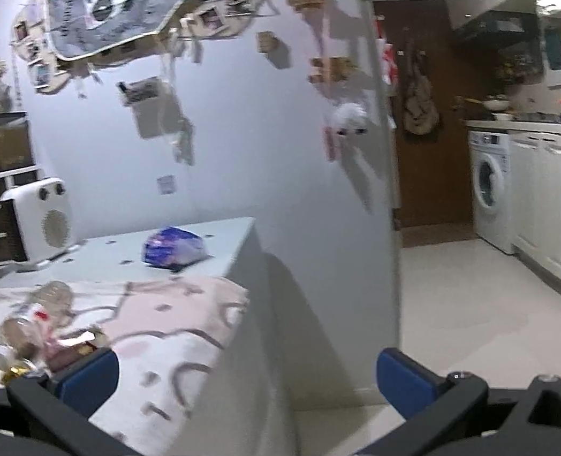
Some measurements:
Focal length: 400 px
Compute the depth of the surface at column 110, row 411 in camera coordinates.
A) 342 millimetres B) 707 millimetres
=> A
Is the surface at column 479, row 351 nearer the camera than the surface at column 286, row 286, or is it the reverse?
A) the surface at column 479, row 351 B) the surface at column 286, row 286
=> B
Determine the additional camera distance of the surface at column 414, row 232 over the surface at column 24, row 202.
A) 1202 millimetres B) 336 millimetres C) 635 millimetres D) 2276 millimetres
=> D
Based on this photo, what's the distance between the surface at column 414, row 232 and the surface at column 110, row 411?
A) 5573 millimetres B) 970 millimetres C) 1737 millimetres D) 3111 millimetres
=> D
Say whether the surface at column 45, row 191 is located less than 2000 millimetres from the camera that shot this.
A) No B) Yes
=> B
